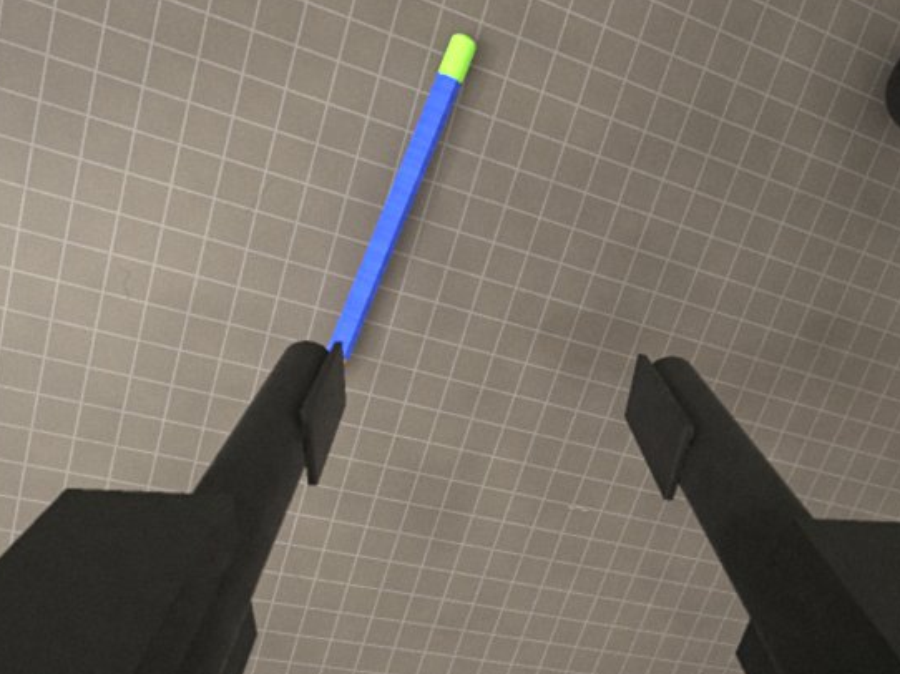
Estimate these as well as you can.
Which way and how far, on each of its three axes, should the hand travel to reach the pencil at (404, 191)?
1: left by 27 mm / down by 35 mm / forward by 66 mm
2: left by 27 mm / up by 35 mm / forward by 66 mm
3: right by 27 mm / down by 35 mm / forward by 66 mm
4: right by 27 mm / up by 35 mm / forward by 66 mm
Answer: 2
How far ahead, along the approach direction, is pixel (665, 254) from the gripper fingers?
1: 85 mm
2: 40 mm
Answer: 1
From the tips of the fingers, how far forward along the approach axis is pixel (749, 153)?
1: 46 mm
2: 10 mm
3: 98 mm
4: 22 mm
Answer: 3
